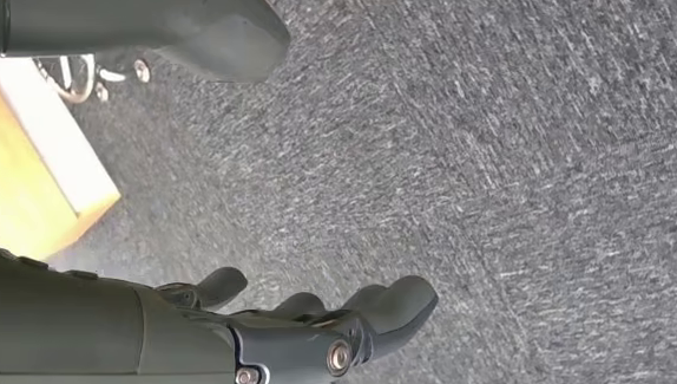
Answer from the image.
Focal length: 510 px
The camera is separated from the surface at (221, 125) by 105.4 centimeters.
The range from the camera to the surface at (335, 140) is 88.7 centimeters.
The estimated depth of the surface at (324, 77) from the camera is 84.2 centimeters.
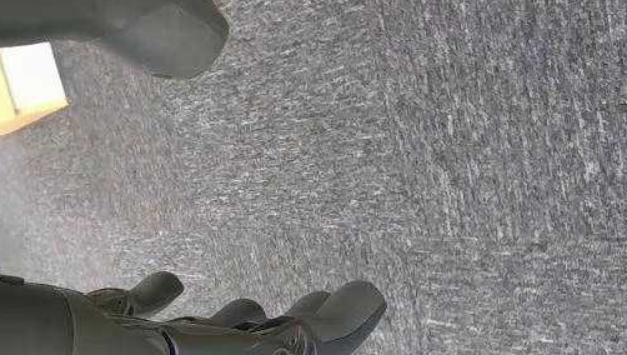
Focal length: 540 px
The camera is separated from the surface at (230, 74) by 95.6 centimeters.
The range from the camera to the surface at (1, 181) is 205.3 centimeters.
The estimated depth of the surface at (197, 226) from the camera is 116.2 centimeters.
